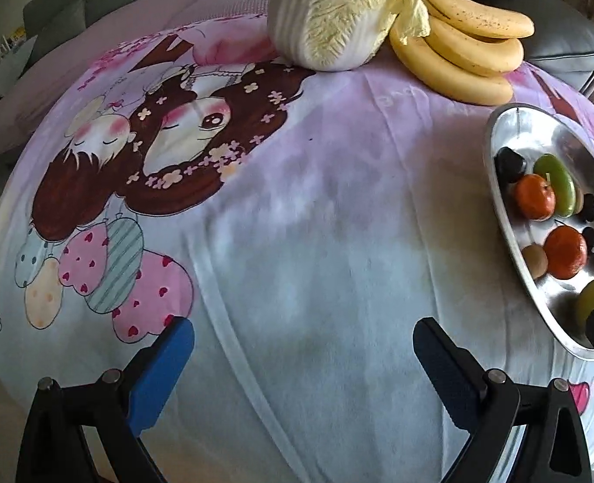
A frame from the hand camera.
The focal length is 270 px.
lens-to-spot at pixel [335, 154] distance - 18.3 cm
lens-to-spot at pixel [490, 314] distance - 13.1 cm
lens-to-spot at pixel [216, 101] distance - 21.4 cm
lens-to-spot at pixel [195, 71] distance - 23.1 cm
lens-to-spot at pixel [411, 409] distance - 11.7 cm
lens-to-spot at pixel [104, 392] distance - 5.4 cm
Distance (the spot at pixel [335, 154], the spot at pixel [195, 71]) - 18.9 cm
